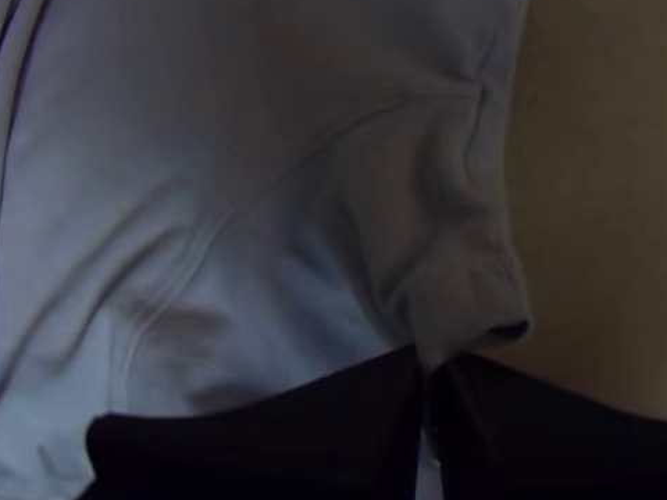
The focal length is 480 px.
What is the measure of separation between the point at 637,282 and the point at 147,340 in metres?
0.166

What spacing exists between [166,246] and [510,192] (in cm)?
11.4

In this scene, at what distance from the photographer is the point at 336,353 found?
144mm

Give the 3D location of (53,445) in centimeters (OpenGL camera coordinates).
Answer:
(-11.6, -7.7, -15.6)

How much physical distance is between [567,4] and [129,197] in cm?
17.3

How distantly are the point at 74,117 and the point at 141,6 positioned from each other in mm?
50

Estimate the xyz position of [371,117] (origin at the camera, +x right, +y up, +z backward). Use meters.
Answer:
(0.011, 0.042, -0.148)

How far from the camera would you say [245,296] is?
150 millimetres

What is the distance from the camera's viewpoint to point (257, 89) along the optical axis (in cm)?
15.5

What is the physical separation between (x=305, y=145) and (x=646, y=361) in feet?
0.450

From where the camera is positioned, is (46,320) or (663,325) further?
(46,320)

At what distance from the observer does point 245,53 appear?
156 mm

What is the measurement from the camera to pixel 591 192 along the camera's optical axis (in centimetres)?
14.2

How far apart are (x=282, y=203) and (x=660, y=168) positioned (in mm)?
131

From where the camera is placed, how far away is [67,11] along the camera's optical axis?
16.4 centimetres

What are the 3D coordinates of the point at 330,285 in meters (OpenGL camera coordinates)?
(-0.001, -0.011, -0.146)

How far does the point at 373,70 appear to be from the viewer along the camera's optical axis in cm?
15.0

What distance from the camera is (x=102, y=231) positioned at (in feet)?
0.515

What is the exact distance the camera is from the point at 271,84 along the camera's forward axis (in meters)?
0.154
